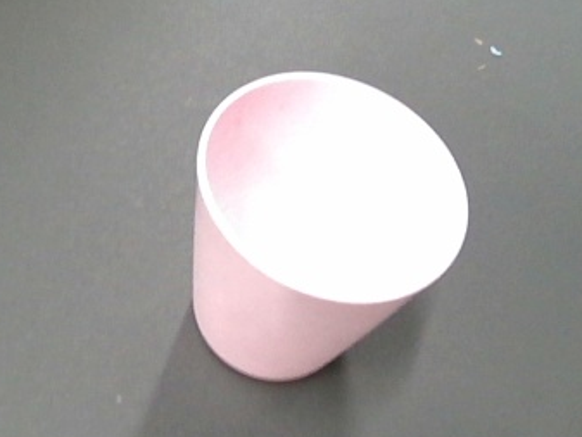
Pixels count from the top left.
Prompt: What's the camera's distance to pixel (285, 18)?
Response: 13.3 in

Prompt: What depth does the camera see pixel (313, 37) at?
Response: 13.2 in

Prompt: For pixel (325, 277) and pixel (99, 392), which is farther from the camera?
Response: pixel (325, 277)

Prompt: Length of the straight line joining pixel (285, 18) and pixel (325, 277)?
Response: 6.0 in

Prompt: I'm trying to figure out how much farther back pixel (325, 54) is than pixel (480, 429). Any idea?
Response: 3.6 in

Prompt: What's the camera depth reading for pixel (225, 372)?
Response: 8.9 in

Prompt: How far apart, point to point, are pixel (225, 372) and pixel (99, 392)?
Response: 1.7 in

